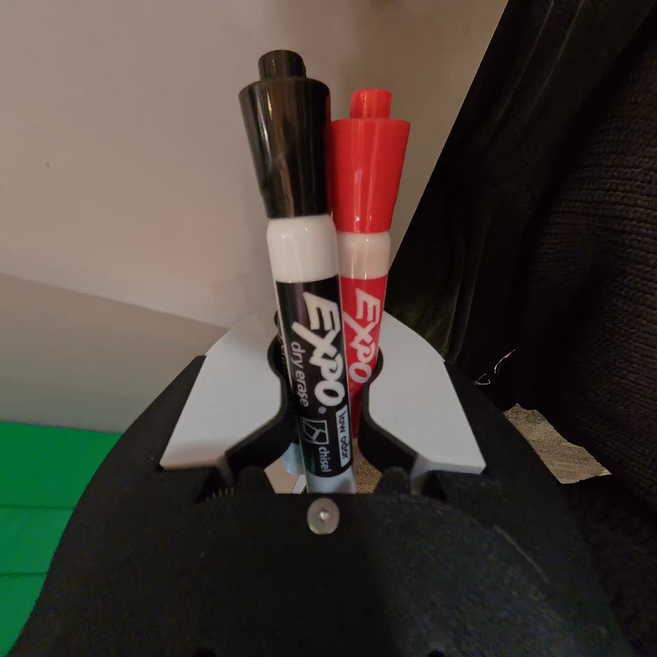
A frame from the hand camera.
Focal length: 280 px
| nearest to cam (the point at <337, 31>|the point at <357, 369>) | point at <357, 369> |
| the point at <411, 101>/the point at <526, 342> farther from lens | point at <526, 342> |
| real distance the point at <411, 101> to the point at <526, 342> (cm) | 20.2 |
